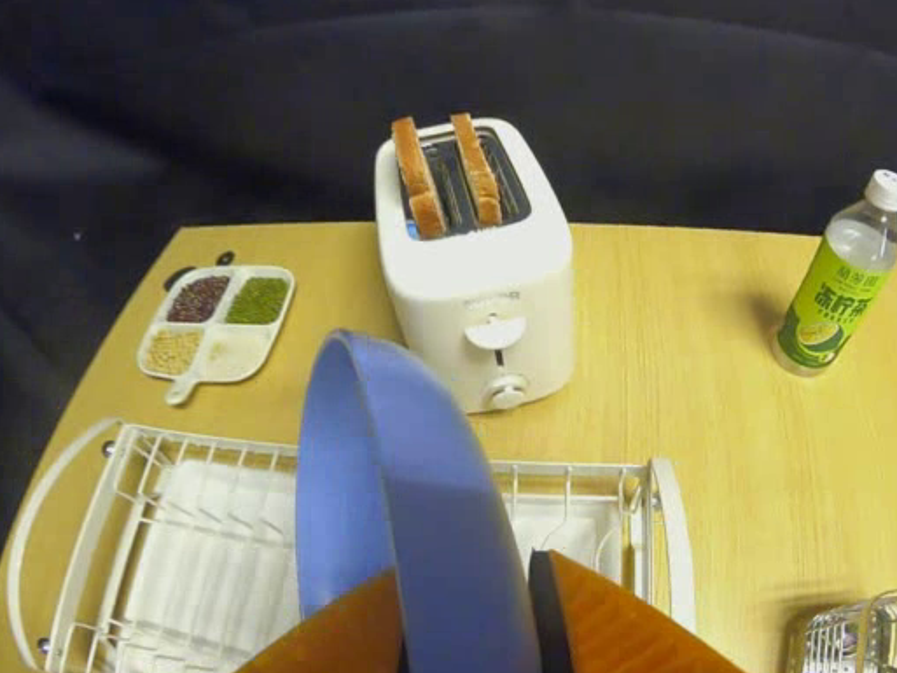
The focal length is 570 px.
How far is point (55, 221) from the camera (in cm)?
66.9
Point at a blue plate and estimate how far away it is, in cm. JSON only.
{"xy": [410, 504], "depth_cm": 9.8}
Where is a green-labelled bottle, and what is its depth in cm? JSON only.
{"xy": [843, 278], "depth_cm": 36.2}
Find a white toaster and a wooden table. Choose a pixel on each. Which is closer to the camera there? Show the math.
White toaster: at (479, 292), depth: about 33.9 cm
Wooden table: at (759, 469), depth: about 38.6 cm
Comparison: 33.9 < 38.6
Closer to the camera: white toaster
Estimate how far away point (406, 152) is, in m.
0.359
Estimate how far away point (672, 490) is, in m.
0.295
